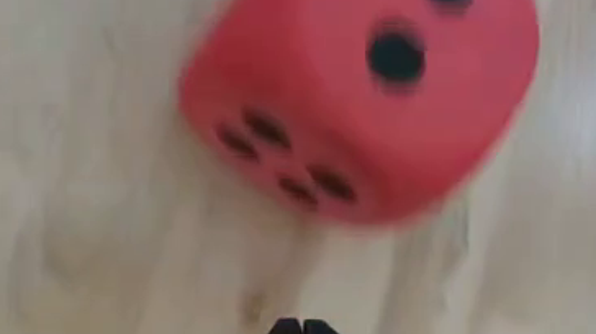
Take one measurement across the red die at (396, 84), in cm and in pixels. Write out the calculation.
Real span ~ 9.5 cm
Edge pixels: (182, 84), (528, 84)
Span in the image = 528 - 182 = 346 px
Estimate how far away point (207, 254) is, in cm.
19.5
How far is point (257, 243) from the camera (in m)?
0.202
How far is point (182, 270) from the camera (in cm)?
19.2
